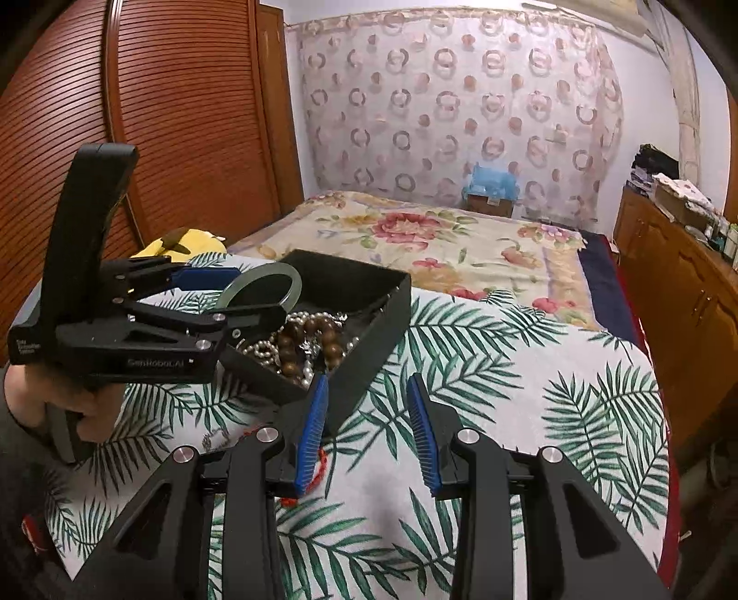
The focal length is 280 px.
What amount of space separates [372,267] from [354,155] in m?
2.049

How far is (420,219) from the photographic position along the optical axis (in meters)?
1.167

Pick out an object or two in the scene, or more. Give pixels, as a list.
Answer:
- bangle [282,277]

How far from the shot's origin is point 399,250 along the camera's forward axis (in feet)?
3.166

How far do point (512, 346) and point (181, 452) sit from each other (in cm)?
24.4

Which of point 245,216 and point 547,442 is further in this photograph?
point 245,216

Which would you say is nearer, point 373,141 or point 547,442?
point 547,442

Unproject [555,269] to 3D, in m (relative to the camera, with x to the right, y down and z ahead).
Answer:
(0.648, -0.146, 0.822)

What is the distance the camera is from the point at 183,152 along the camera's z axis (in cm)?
74.3

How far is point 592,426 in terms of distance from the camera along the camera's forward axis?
0.501 feet

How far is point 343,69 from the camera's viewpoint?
1488 mm

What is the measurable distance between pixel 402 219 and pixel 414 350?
103.9 cm

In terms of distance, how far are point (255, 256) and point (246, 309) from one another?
82.1 cm

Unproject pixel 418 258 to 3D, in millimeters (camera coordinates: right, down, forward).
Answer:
(166, -176, 917)

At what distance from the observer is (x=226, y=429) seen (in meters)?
0.187

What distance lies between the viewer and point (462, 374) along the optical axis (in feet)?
0.693

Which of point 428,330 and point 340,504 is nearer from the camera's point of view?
point 340,504

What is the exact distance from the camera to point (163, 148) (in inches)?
25.93
